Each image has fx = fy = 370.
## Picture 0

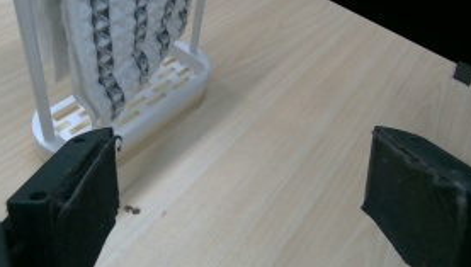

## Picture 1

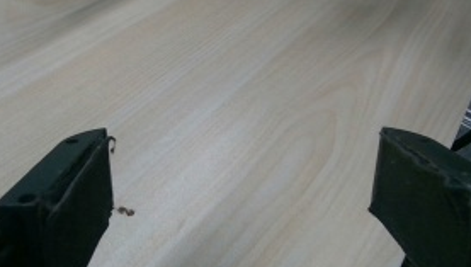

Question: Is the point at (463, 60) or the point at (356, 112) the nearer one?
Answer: the point at (356, 112)

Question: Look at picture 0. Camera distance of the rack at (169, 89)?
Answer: 32.3 cm

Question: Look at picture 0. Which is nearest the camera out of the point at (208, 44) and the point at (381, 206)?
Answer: the point at (381, 206)

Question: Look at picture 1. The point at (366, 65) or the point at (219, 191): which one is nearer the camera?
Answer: the point at (219, 191)

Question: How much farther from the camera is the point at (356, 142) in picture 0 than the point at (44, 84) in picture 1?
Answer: 16.8 cm

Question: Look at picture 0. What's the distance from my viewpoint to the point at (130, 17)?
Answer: 20.4 cm

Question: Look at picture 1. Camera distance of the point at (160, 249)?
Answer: 14.4 cm

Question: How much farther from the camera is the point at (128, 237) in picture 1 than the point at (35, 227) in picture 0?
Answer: 8.6 cm

